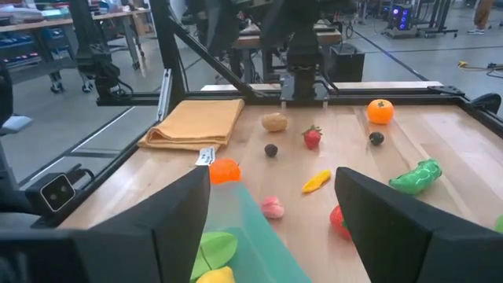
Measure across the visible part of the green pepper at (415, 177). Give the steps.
Real size ≈ 3.0 cm
Edge pixels: (411, 170), (423, 189)
Apparent size = √((423 - 411)² + (189 - 170)²) = 22 px
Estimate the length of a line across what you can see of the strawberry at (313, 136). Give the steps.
Real size ≈ 3.8 cm
Edge pixels: (305, 143), (320, 131)
Apparent size = √((320 - 305)² + (143 - 131)²) = 19 px
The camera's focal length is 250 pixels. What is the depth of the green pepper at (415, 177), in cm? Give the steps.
Depth = focal length × real size / apparent size = 250 × 3.0 / 22 = 34.1 cm
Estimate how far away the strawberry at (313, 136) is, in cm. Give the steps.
Depth = focal length × real size / apparent size = 250 × 3.8 / 19 = 50.0 cm
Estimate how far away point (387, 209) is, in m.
0.072
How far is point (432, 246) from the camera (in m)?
0.057
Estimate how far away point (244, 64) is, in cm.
198.7
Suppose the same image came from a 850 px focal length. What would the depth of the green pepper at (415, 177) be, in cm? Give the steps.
Depth = focal length × real size / apparent size = 850 × 3.0 / 22 = 115.9 cm
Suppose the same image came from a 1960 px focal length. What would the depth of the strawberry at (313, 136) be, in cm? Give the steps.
Depth = focal length × real size / apparent size = 1960 × 3.8 / 19 = 392.0 cm
